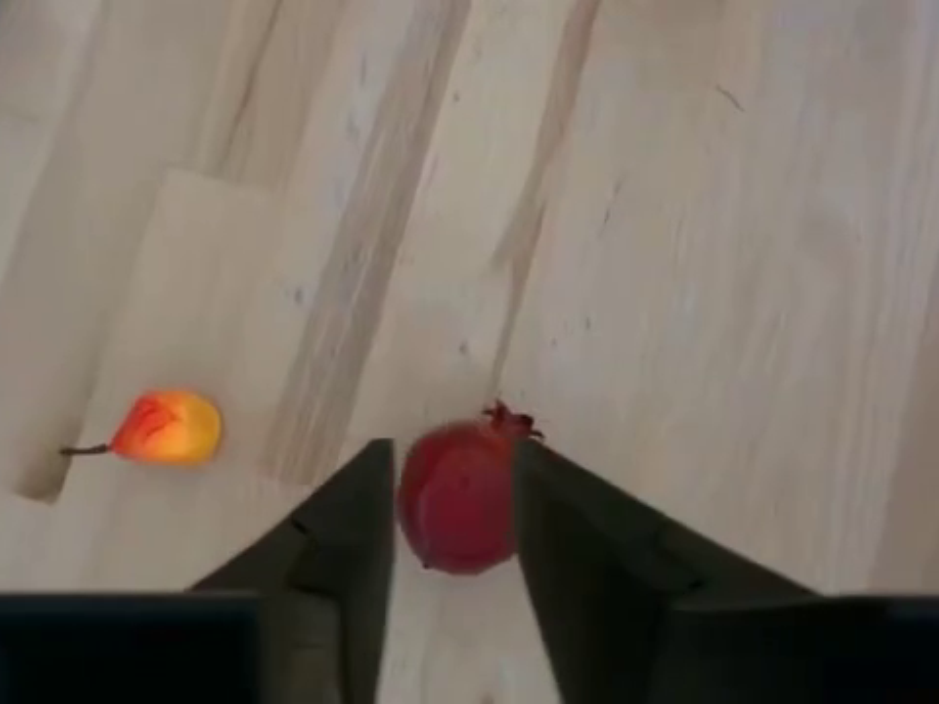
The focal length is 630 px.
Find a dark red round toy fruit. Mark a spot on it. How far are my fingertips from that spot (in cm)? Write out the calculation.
Where the fingertips would meet: pixel (448, 462), depth ≈ 10.9 cm
Dark red round toy fruit: pixel (458, 495), depth ≈ 18.3 cm
Ahead = object depth - fingertip depth = 18.3 - 10.9 = 7.4 cm
Right of the fingertips ≈ 1.0 cm
Down from the fingertips ≈ 2.2 cm
Straight-line distance = √(ahead² + right² + down²) = √(7.4² + 1.0² + 2.2²) = 7.8 cm
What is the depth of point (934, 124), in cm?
22.9
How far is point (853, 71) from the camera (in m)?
0.232
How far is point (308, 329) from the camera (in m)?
0.230
